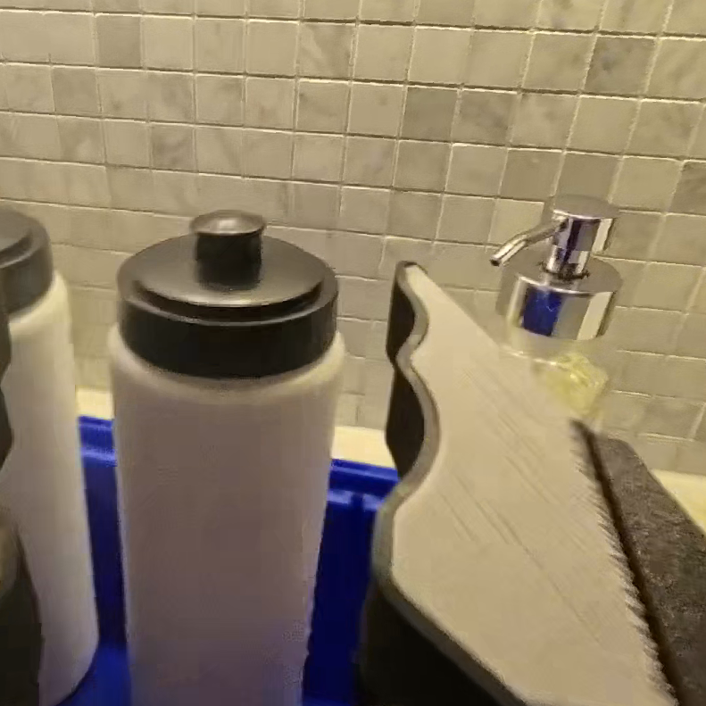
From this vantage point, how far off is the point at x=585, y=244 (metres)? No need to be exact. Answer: 0.35m
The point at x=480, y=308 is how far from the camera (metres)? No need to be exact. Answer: 0.45m
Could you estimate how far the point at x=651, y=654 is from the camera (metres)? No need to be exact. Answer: 0.07m
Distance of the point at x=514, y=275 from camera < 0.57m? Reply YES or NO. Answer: YES
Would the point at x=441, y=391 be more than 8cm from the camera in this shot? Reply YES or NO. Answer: YES
